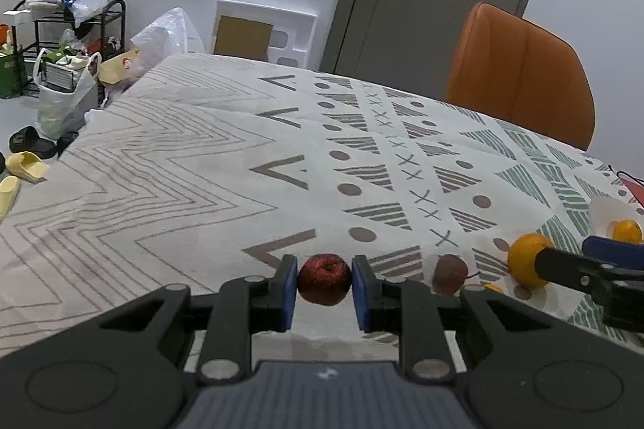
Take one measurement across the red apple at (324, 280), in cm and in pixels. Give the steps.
Real size: about 2.0 cm
Opposite edges: (324, 254), (324, 305)
Size in pixels = 305 - 254 = 51 px
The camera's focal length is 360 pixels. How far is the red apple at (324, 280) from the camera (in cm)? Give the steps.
Depth = focal length * real size / size in pixels = 360 * 2.0 / 51 = 14.1 cm
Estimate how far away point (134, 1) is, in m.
1.38
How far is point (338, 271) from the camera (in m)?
0.13
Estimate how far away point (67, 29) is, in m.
1.26
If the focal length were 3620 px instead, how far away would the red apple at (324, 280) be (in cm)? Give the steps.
Depth = focal length * real size / size in pixels = 3620 * 2.0 / 51 = 142.0 cm
